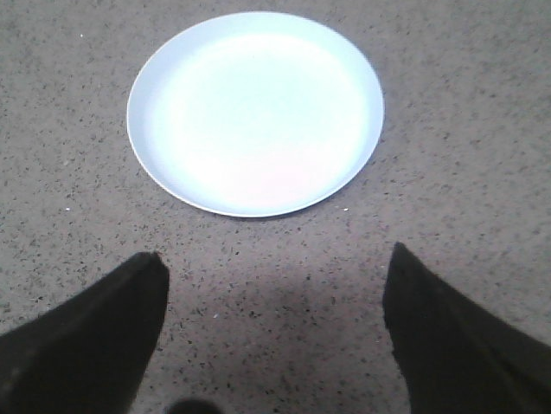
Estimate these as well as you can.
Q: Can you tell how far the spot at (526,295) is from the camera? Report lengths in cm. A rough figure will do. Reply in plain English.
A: The camera sees the spot at (526,295) at a depth of 26 cm.
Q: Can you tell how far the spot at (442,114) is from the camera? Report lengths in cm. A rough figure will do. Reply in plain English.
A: The camera sees the spot at (442,114) at a depth of 32 cm.
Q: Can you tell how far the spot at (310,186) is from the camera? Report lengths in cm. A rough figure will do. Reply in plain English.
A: The camera sees the spot at (310,186) at a depth of 30 cm.
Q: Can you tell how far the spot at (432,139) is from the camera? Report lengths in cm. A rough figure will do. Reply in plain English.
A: The camera sees the spot at (432,139) at a depth of 31 cm.
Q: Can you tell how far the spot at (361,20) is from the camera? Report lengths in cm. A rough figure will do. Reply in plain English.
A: The camera sees the spot at (361,20) at a depth of 37 cm.
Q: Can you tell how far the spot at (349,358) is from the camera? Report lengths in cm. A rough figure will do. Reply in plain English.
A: The camera sees the spot at (349,358) at a depth of 25 cm.
